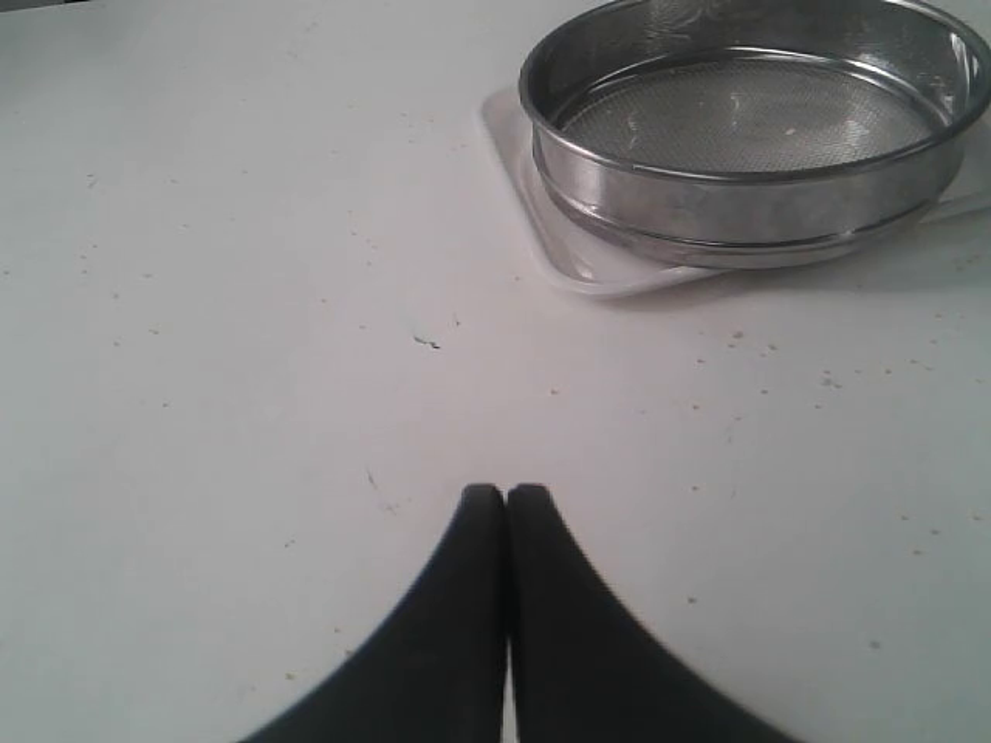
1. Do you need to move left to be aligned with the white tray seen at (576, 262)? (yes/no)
No
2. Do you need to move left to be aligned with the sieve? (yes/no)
No
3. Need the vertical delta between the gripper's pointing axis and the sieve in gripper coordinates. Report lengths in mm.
Nudge it 31 millimeters up.
